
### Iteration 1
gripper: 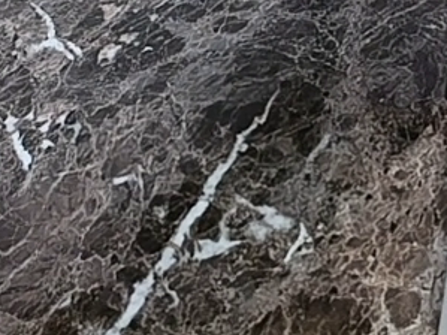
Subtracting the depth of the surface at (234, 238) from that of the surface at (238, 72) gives 4.5 centimetres.

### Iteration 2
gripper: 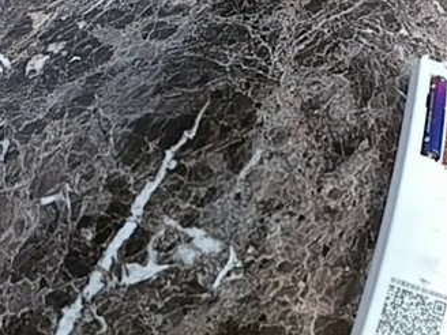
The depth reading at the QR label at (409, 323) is 15.8 centimetres.
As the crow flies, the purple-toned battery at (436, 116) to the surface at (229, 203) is 10.3 centimetres.
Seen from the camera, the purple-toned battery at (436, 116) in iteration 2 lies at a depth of 19.8 centimetres.
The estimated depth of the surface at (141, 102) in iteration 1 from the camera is 25.9 centimetres.
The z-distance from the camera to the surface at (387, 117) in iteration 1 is 23.9 centimetres.
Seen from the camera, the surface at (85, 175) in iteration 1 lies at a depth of 24.1 centimetres.
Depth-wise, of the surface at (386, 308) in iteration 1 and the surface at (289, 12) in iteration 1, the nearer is the surface at (386, 308) in iteration 1.
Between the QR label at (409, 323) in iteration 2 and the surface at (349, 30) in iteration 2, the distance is 15.8 centimetres.
